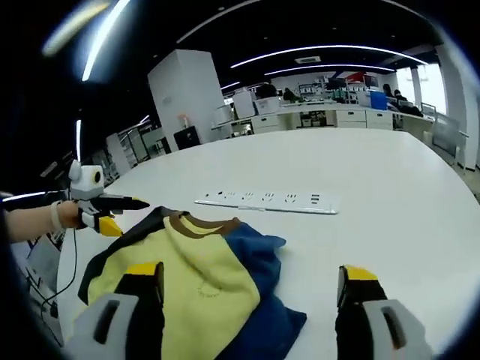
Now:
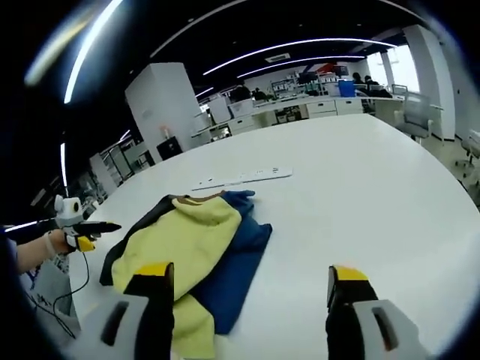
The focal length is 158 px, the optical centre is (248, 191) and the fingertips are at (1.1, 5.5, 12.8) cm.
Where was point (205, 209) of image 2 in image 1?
[202, 256]
